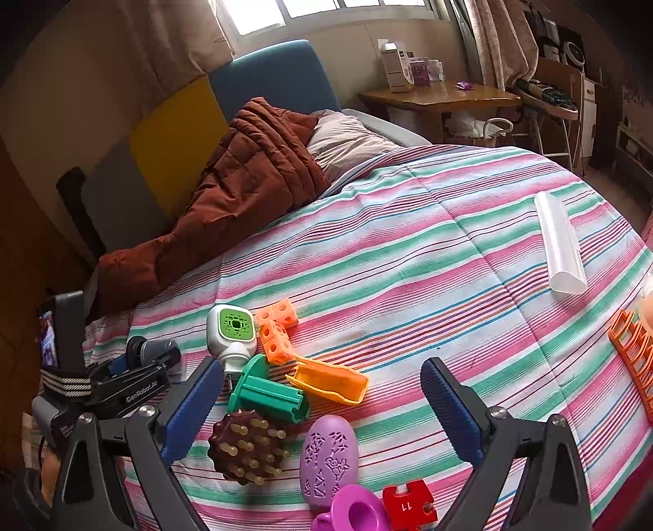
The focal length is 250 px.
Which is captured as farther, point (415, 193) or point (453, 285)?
point (415, 193)

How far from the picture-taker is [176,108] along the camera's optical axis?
0.593m

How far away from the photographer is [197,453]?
0.604ft

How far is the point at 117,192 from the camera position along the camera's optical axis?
68.7 cm

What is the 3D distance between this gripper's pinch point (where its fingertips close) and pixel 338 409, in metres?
0.088

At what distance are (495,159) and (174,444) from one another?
526mm

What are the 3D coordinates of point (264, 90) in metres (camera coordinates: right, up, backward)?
(-0.186, 0.637, -0.623)

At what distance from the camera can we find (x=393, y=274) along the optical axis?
0.252 metres

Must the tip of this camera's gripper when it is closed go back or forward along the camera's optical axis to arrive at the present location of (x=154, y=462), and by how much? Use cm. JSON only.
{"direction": "back", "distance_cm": 8.6}

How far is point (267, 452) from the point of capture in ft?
0.516

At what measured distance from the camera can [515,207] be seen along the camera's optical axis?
252mm

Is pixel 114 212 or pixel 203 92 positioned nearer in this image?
pixel 203 92

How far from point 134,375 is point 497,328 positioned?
0.321m

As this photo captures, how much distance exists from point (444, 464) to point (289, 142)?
502 mm

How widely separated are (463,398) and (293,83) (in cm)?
90.9

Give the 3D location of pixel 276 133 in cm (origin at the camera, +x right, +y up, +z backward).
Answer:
(-8.4, 28.2, -40.2)

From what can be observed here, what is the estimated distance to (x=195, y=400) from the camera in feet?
0.269

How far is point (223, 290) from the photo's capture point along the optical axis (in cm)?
32.1

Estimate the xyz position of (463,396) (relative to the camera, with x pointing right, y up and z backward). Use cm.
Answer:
(5.2, -4.1, -7.5)

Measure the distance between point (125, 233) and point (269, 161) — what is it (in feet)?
2.700

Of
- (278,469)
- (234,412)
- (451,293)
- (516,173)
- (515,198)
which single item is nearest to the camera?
(278,469)

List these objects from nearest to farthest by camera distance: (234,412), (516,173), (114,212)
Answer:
(234,412) → (516,173) → (114,212)

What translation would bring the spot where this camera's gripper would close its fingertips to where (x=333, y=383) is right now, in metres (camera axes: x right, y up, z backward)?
(0.009, -0.041, -0.056)

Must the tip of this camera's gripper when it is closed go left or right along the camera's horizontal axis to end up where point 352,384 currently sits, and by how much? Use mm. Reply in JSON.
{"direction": "right", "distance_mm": 23}

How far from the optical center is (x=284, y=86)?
0.629 meters

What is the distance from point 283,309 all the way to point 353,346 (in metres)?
0.083

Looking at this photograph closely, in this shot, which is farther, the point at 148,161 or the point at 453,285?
the point at 148,161
